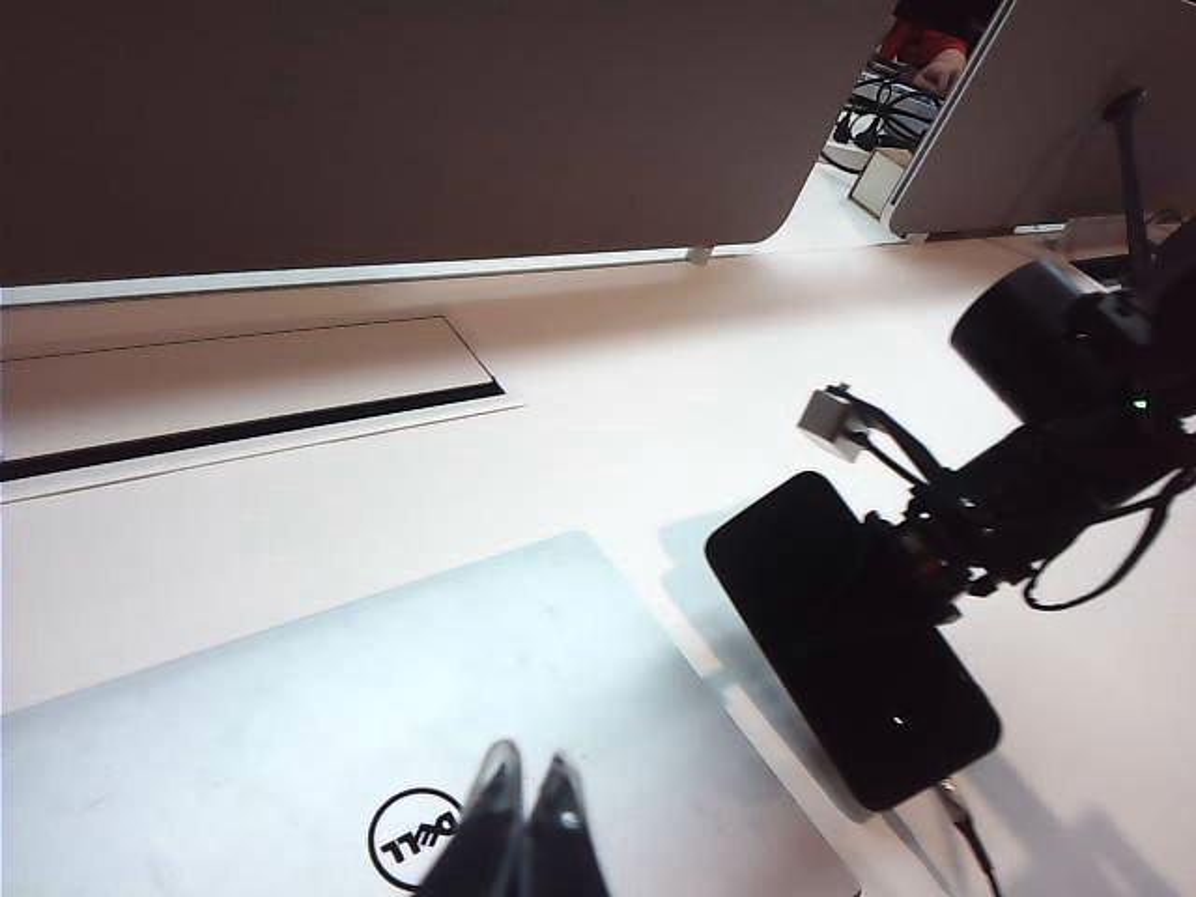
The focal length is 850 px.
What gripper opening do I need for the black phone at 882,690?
About 69 mm across.
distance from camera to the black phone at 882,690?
Close to 413 mm.
